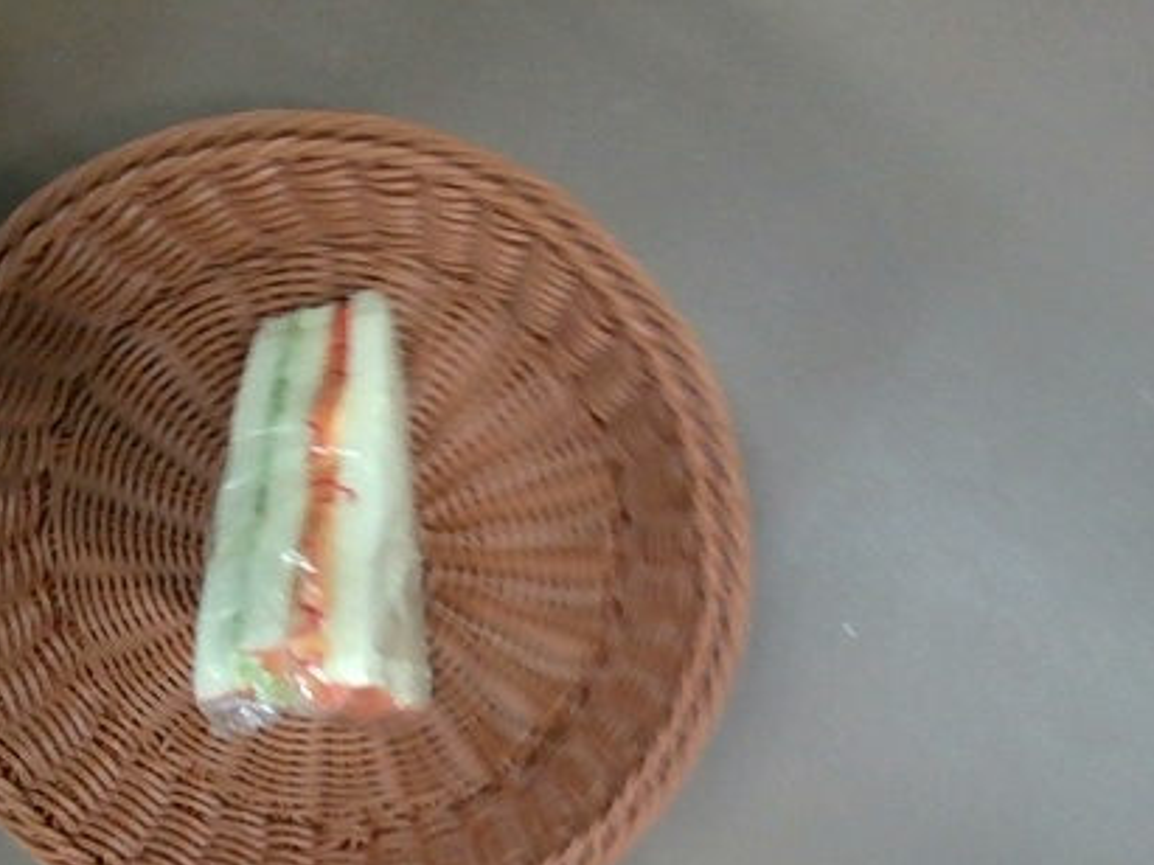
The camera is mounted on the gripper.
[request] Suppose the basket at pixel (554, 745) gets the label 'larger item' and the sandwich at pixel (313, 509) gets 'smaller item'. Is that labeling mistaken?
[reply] no
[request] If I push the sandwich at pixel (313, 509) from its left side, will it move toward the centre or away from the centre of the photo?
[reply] toward the centre
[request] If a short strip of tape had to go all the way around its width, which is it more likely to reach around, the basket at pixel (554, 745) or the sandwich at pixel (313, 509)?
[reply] the sandwich
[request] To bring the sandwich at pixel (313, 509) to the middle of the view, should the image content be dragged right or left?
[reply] right
